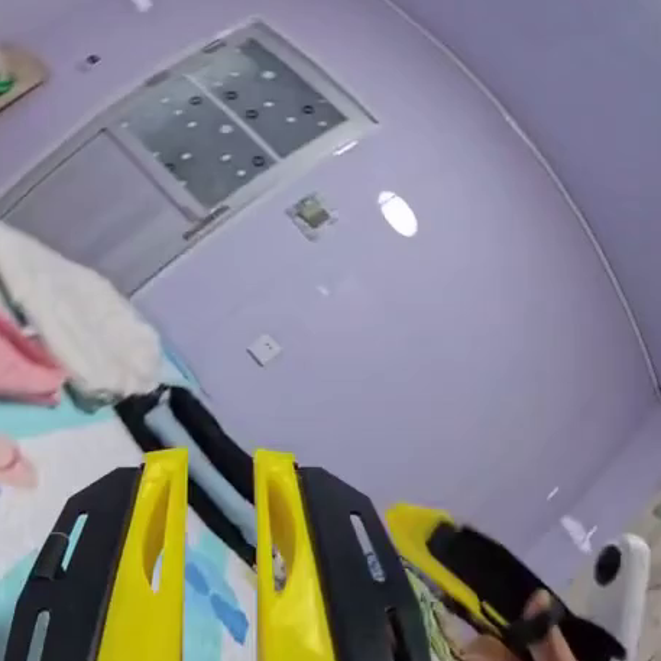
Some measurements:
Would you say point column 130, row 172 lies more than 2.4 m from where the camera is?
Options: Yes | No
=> No
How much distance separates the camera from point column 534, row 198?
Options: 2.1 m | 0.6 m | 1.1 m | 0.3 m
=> 2.1 m
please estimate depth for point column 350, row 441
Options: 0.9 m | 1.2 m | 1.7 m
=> 1.7 m
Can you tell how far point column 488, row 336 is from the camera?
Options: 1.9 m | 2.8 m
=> 1.9 m
